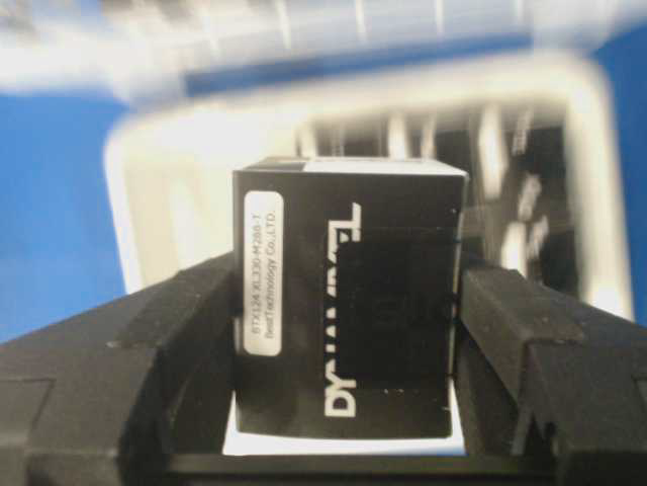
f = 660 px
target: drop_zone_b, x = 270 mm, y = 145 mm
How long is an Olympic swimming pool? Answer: 50 metres
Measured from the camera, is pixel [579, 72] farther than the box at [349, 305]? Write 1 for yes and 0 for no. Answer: 1
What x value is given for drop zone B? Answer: The x value given is 270 mm.
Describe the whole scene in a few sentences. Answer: Two dark gripper fingers hold a small printed carton with a label on its front, close to the camera. Behind it, a pale container with rounded corners and some dark items inside sits on a coloured surface, all blurred.
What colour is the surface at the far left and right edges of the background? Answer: The surface there is blue.
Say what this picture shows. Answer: It shows a gripper holding a small Dynamixel carton above a blurry container.
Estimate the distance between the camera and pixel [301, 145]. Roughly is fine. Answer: Roughly 370 mm.
